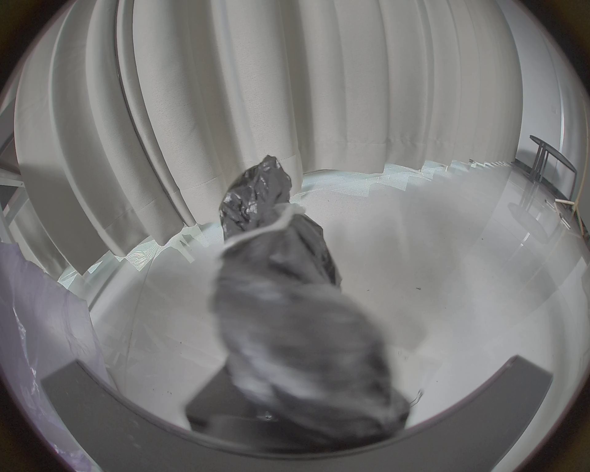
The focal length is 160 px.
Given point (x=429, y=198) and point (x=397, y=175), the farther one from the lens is point (x=397, y=175).
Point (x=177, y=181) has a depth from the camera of 23 cm.
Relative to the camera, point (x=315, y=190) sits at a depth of 38 cm.
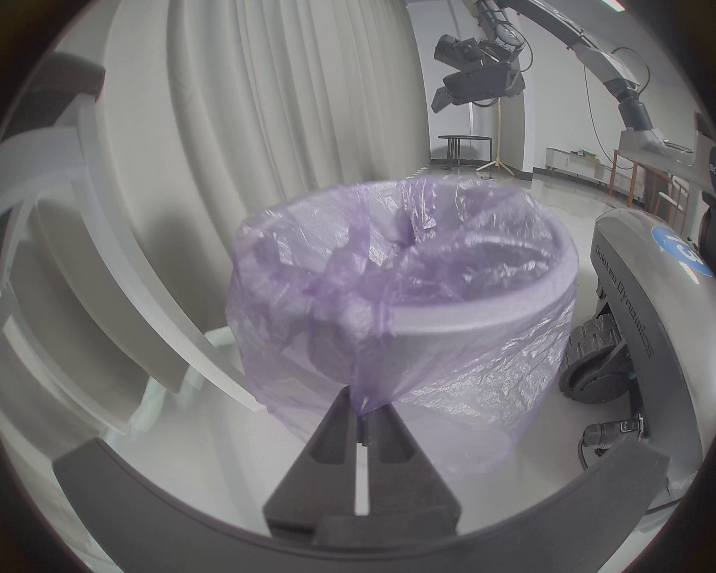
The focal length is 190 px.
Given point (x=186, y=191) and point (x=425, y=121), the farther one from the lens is point (x=425, y=121).
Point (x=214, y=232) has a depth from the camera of 29 cm.
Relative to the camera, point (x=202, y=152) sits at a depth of 27 cm.
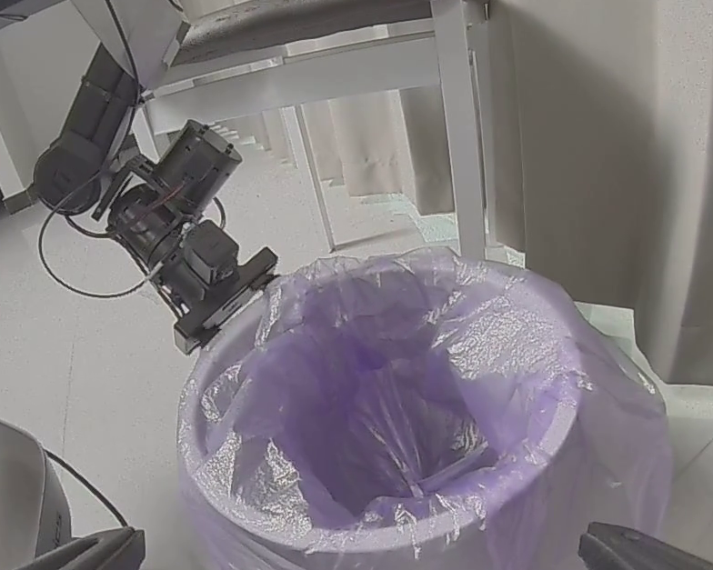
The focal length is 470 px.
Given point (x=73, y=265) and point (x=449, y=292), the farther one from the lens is point (x=73, y=265).
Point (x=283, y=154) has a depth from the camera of 162 cm.
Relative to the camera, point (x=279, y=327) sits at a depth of 32 cm.
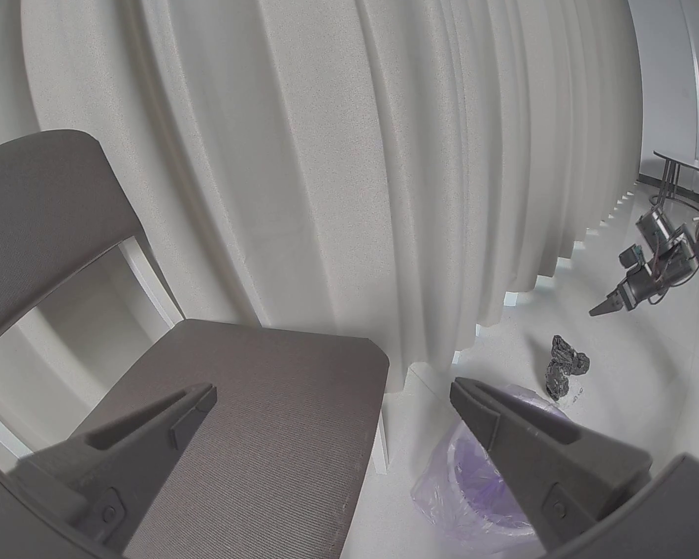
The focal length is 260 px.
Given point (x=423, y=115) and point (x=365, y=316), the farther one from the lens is point (x=365, y=316).
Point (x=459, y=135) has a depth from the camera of 40 cm.
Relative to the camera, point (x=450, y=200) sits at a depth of 45 cm.
